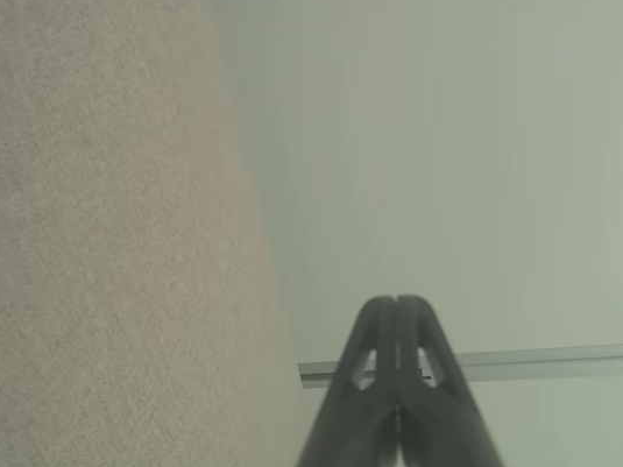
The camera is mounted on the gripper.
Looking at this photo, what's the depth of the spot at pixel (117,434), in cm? 25.5 cm
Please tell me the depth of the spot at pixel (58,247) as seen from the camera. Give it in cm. 23.3 cm
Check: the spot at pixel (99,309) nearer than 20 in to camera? Yes
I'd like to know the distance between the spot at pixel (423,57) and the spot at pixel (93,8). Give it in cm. 36.4 cm
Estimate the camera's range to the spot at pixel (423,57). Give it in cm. 56.4 cm
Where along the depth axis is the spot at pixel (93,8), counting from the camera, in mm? 272 mm
